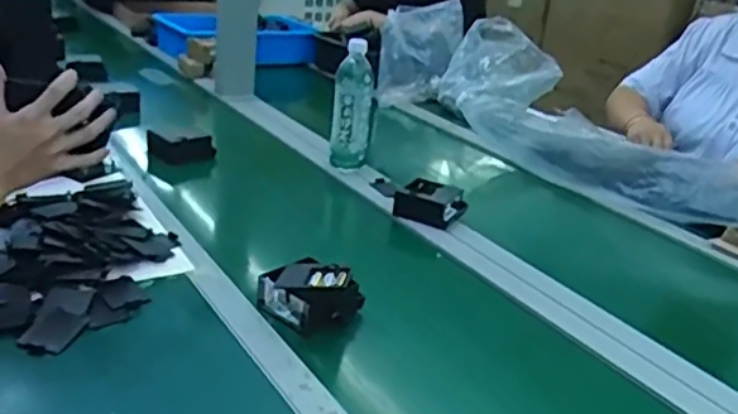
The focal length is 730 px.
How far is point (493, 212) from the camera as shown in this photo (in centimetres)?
149.6

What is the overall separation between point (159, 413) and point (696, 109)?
1.41 meters

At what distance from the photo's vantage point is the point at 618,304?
1549 millimetres

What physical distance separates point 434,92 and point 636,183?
2.442 ft

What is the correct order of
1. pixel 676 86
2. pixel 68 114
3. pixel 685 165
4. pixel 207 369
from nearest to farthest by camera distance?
pixel 207 369
pixel 68 114
pixel 685 165
pixel 676 86

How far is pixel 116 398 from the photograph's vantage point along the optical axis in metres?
0.64

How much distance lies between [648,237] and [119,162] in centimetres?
99.8

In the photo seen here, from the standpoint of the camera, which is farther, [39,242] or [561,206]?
[561,206]

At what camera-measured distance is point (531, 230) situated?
1.49 m

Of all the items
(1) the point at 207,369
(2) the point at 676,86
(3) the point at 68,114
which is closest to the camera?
(1) the point at 207,369

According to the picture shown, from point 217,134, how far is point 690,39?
121.9 cm

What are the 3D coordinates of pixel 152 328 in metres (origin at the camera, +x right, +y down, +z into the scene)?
(-0.225, 0.127, 0.759)

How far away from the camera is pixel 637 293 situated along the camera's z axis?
152.7 cm

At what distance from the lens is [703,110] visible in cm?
161.3

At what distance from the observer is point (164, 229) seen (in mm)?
963

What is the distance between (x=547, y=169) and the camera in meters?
1.47

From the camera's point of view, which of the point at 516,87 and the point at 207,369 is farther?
the point at 516,87

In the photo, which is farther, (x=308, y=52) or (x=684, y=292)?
(x=308, y=52)

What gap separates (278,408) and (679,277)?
1.11 meters

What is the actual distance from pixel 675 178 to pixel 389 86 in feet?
2.87

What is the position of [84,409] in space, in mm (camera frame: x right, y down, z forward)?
(-244, 173, 625)

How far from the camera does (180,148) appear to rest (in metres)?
1.31

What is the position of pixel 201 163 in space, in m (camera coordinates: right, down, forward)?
(-0.307, -0.080, 1.340)
